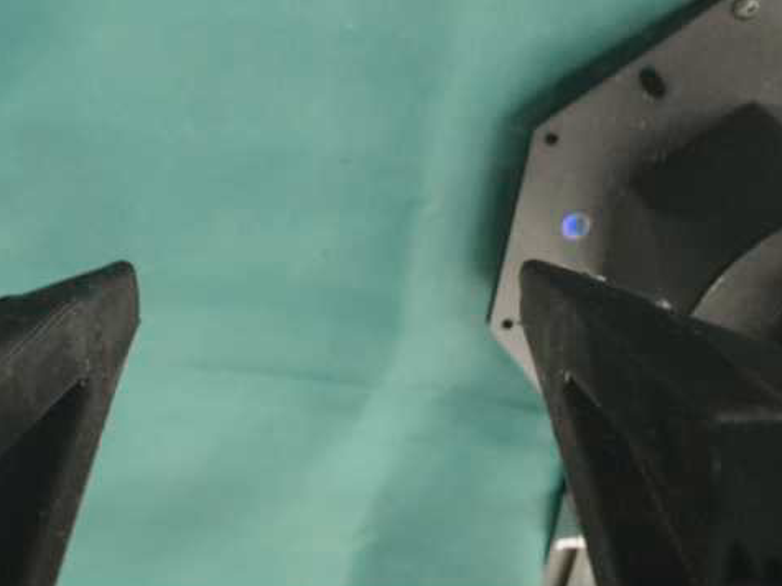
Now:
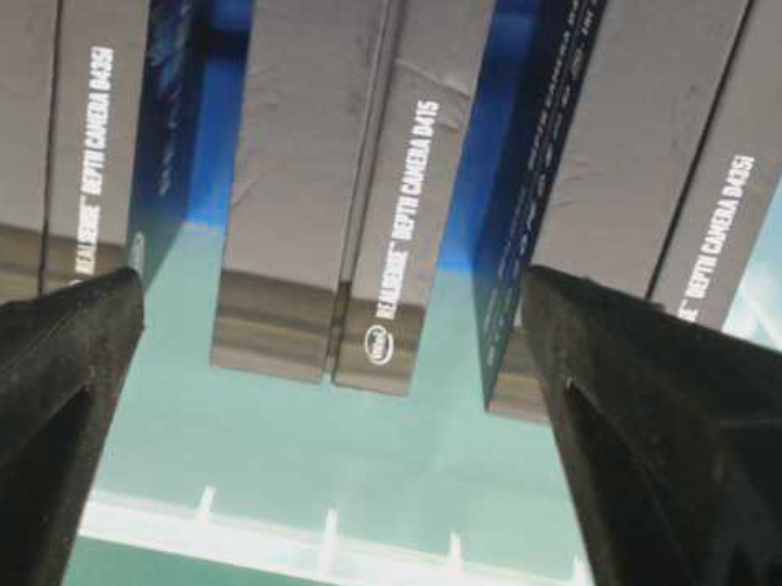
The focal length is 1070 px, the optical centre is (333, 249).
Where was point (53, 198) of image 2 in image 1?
out of view
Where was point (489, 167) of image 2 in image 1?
out of view
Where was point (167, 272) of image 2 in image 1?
out of view
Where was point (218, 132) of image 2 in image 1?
out of view
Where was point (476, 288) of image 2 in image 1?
out of view
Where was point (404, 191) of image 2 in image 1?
out of view
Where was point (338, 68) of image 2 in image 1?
out of view
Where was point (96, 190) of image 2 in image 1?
out of view
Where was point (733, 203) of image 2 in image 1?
out of view
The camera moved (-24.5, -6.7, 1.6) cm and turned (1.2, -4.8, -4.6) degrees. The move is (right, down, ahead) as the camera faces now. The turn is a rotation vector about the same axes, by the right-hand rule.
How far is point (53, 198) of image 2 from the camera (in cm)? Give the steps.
Match in image 1: out of view, so can't triangulate
Estimated depth ~ 27.2 cm
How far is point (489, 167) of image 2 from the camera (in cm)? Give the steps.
Match in image 1: out of view, so can't triangulate
Estimated depth ~ 35.7 cm
